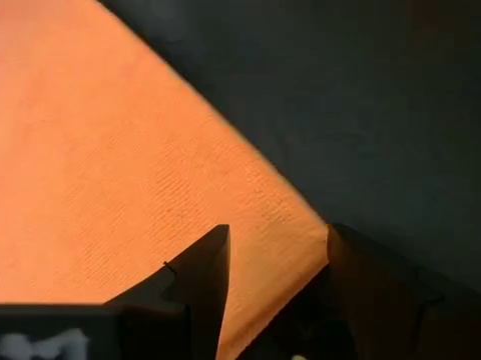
Along the gripper's forward direction, how far do the fingertips have left to the orange towel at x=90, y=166 in cm? Digits only.
Answer:
5.9
The orange towel is the target. How far do I shift sideways and vertically to align in cm?
Answer:
left 9.0, up 0.6
